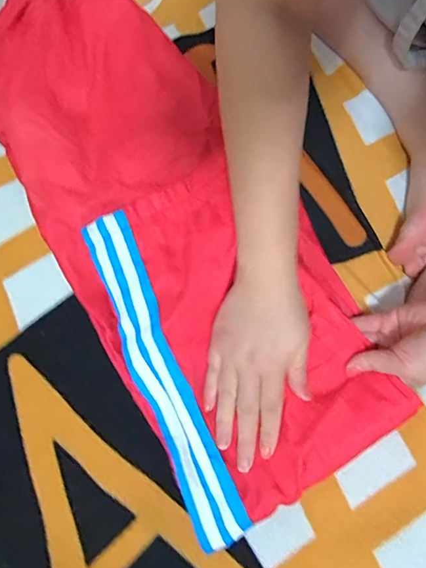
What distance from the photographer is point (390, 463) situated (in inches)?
14.41

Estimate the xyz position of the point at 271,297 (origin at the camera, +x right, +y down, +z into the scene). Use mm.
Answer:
(49, 10, 336)

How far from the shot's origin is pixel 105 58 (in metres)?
0.432

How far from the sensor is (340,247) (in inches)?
16.09

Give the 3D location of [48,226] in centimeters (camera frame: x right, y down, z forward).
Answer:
(-15.8, -5.8, 41.9)

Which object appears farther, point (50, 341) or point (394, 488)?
point (50, 341)

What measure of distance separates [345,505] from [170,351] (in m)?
0.203

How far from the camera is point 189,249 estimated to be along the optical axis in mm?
380

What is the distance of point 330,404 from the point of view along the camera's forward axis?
1.175 feet

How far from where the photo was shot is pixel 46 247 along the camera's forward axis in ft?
1.453

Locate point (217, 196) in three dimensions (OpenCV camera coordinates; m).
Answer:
(0.005, -0.085, 0.389)

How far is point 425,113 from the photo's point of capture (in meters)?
0.420

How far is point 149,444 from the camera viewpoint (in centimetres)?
40.1

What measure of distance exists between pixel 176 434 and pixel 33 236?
0.817ft

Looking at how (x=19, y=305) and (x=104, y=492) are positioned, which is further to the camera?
(x=19, y=305)

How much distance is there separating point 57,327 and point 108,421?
10.3 centimetres

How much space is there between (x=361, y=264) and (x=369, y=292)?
0.096ft

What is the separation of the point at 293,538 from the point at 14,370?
0.293m

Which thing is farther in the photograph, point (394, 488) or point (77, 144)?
point (77, 144)

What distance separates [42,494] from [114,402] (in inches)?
3.60

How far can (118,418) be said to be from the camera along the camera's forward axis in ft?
1.348
